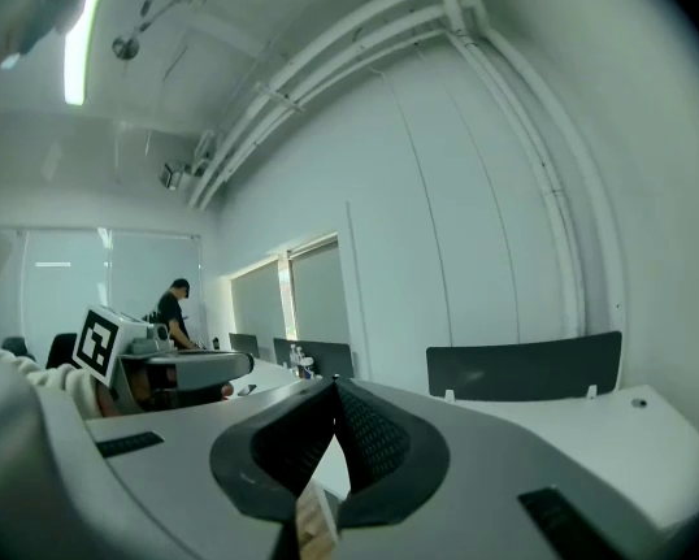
The point at (160,273) is further than the point at (307,338) by how much?
Approximately 31 centimetres.

Is it the point at (228,134) or the point at (386,370) that's closer to the camera?
The point at (386,370).

Compared with the point at (465,434), is the point at (237,337) farther from the camera?
Yep.

Checking: how far is the point at (228,134) from the point at (465,434)?
Approximately 229 centimetres.

How far does the point at (285,302) lie from the point of view of this shot?
Approximately 178 centimetres.

Calculate the distance from the point at (307,338) to the point at (285,302).
Approximately 42 centimetres.

Measure the straight-line distance from the point at (160,273) to the point at (386,370).
Approximately 289 centimetres.

